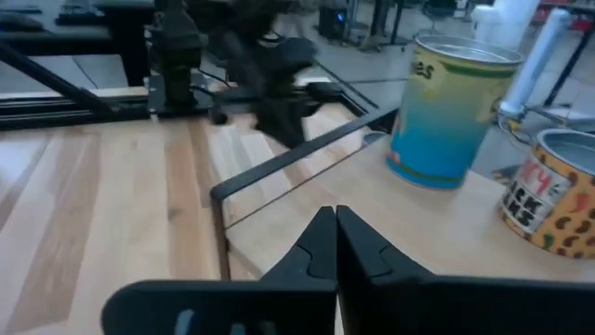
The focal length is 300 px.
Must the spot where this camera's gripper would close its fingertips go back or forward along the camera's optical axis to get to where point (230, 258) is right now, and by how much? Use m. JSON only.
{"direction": "forward", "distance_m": 0.078}

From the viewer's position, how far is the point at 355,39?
4.147 m

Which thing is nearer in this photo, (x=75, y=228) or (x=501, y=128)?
(x=75, y=228)

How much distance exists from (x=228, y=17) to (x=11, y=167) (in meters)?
0.390

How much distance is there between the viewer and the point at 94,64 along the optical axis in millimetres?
900

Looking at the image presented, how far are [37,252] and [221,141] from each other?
0.962ft

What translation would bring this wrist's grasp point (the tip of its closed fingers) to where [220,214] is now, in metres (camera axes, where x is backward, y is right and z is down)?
(-0.055, -0.056, 0.005)

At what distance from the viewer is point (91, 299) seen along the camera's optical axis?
0.943ft

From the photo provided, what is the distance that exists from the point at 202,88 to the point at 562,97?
3.633 m

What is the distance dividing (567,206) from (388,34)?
458.2 centimetres

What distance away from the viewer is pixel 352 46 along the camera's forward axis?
4.110 meters

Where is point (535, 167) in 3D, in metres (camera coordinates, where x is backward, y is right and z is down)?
(-0.179, 0.138, -0.003)

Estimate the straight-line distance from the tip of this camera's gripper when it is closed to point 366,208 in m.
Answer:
0.102

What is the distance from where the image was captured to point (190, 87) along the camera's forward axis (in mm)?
605

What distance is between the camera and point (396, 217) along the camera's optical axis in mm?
202

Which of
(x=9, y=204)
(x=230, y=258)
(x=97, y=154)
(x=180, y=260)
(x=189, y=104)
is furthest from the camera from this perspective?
(x=189, y=104)

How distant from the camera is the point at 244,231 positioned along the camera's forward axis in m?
0.181

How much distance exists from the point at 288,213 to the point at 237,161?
317 mm

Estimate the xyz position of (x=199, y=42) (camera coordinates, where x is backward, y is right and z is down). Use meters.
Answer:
(-0.541, -0.187, -0.231)

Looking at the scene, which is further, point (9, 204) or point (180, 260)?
point (9, 204)

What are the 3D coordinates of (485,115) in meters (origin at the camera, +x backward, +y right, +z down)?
(-0.193, 0.116, -0.036)

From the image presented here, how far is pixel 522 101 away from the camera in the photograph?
2747 millimetres

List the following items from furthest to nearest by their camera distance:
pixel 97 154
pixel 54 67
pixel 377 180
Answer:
pixel 54 67 > pixel 97 154 > pixel 377 180

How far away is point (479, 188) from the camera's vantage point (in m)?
0.234

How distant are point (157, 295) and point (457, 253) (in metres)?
0.185

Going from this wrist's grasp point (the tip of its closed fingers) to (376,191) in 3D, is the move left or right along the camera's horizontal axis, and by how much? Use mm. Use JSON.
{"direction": "right", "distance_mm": 42}

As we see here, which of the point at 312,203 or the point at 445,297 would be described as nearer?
the point at 445,297
